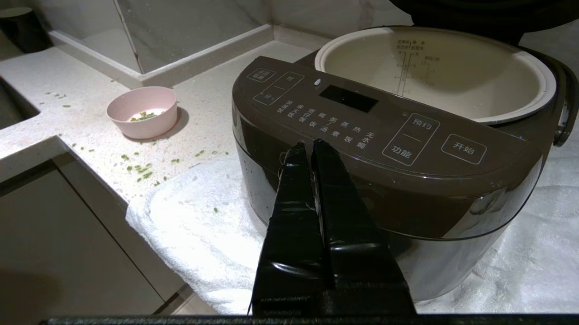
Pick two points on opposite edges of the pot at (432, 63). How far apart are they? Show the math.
True size ~ 22.8 cm
Endpoints: (344, 35), (549, 101)
Size in the image = sqrt((549 - 344)**2 + (101 - 35)**2) = 215 px
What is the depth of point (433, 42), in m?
0.387
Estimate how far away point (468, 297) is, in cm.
28.6
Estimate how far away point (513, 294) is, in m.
0.286
